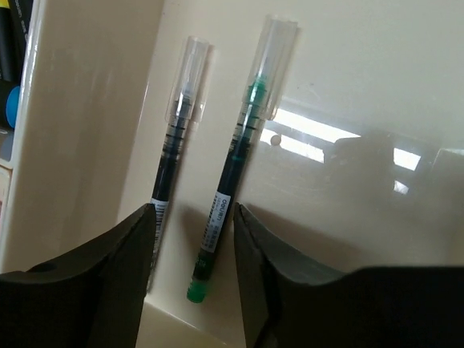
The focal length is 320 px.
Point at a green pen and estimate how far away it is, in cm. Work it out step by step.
Location: (261, 92)
Endpoints: (201, 302), (283, 20)
Apparent size = sqrt((283 - 201)**2 + (302 - 20)**2) = 294 px
Actual size ~ 14.4 cm
Depth = focal length * actual size / apparent size = 320 * 14.4 / 294 = 15.7 cm
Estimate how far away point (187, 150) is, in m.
0.168
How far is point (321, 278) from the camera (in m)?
0.068
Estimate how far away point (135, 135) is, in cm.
18.1
